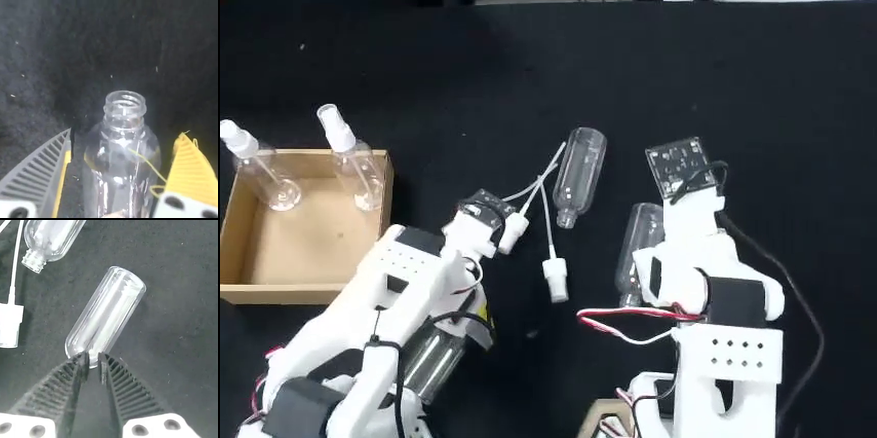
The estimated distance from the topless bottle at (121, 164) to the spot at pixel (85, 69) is 2in.
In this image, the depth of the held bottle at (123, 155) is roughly 4in.
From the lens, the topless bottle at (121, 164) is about 4in away.
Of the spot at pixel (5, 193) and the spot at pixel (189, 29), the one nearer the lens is the spot at pixel (5, 193).
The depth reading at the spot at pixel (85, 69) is 4in.
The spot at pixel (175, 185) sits 3in from the camera.
